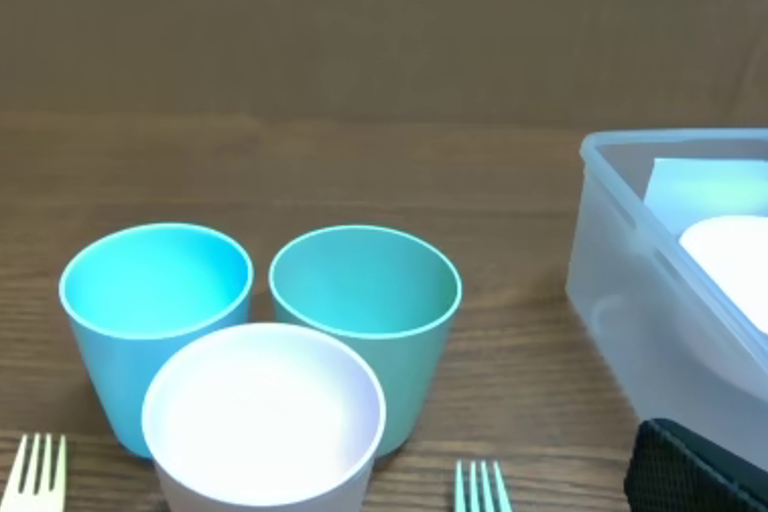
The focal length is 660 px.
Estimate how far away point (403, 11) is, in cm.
56.3
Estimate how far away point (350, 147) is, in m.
0.567
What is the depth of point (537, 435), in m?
0.307
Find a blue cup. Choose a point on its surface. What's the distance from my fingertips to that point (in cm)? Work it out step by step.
Where the fingertips would meet: pixel (305, 440), depth ≈ 9.5 cm
Blue cup: pixel (157, 283), depth ≈ 30.2 cm
Ahead = object depth - fingertip depth = 30.2 - 9.5 = 20.7 cm
Right of the fingertips ≈ -6.9 cm
Down from the fingertips ≈ 0.1 cm
Distance = √(ahead² + right² + down²) = √(20.7² + (-6.9)² + 0.1²) = 21.8 cm
